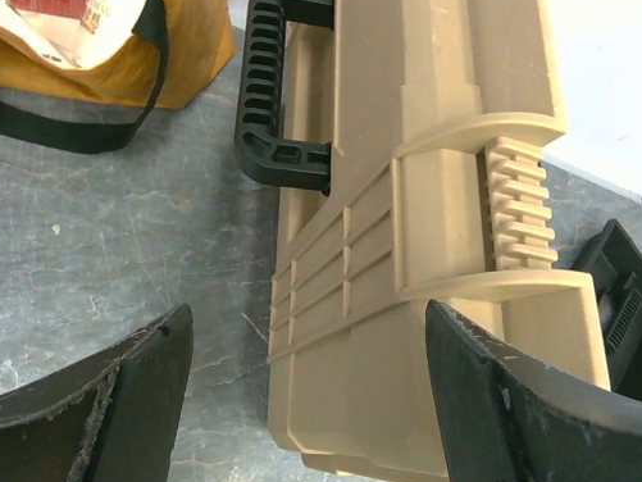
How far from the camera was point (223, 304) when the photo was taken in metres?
0.534

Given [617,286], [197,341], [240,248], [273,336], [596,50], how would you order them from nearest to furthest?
[273,336] → [197,341] → [240,248] → [596,50] → [617,286]

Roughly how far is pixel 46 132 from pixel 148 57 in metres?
0.193

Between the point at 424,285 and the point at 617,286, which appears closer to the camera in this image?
the point at 424,285

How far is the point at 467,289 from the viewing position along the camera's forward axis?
0.503 ft

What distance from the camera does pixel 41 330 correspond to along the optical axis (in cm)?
45.0

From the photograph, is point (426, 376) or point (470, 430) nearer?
point (470, 430)

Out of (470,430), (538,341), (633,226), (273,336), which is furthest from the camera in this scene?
(633,226)

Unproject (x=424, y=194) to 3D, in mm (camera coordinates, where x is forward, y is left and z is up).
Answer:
(177, -36, 16)

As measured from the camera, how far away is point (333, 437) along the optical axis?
0.731 ft

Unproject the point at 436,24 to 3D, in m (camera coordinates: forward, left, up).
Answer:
(0.204, -0.046, 0.087)

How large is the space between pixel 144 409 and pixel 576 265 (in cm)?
81.1

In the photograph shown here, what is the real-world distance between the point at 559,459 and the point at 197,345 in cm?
47.5

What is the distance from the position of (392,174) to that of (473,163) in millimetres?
29

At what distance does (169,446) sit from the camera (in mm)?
124

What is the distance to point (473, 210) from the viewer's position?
173 millimetres

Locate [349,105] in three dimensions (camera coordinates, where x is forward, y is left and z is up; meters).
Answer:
(0.258, -0.014, 0.069)

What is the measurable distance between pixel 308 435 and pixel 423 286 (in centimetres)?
13.1

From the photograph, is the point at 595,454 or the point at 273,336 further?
the point at 273,336

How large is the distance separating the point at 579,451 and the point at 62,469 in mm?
72

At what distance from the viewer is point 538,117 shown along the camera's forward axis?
167mm

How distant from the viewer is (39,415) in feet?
0.234

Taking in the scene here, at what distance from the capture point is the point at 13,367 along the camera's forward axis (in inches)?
16.99
